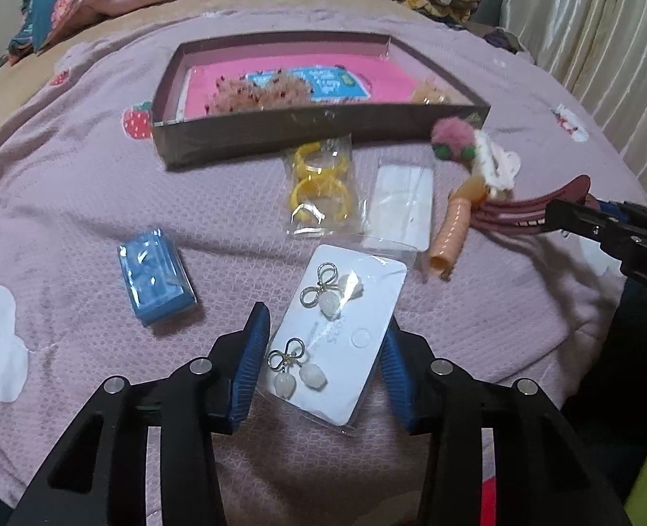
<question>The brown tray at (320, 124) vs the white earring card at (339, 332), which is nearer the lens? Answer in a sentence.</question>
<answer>It looks like the white earring card is nearer.</answer>
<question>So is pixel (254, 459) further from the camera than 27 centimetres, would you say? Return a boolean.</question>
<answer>false</answer>
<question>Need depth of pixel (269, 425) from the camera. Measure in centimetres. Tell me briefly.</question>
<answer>Somewhere near 11.8 centimetres.</answer>
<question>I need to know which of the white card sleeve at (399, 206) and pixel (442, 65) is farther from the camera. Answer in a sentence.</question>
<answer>Pixel (442, 65) lies farther out.</answer>
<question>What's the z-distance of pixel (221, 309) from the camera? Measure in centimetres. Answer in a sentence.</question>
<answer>It's 14.7 centimetres away.</answer>
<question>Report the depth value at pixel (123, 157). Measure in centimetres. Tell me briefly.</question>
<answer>Somewhere near 19.6 centimetres.</answer>
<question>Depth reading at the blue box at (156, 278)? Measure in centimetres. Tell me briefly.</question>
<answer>Approximately 12.8 centimetres.</answer>
